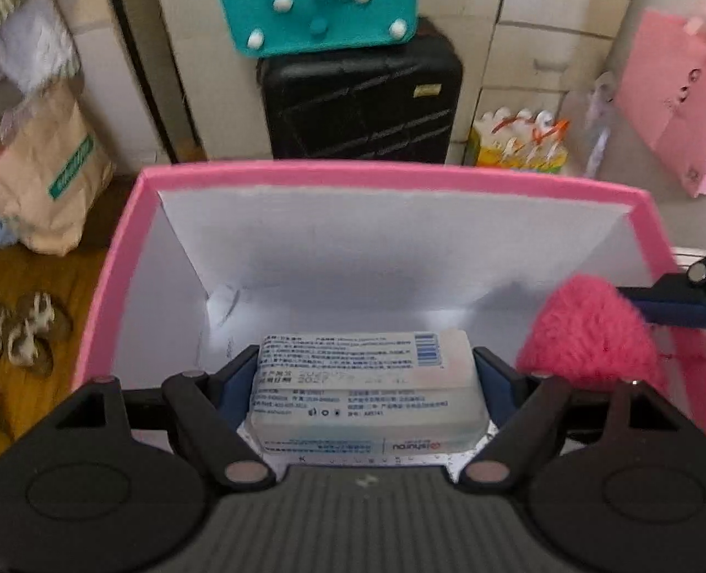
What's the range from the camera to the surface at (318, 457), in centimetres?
12.9 centimetres
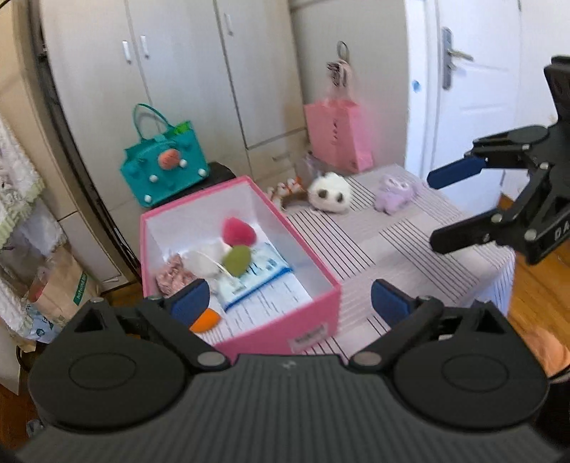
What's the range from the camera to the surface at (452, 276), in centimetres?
36.9 centimetres
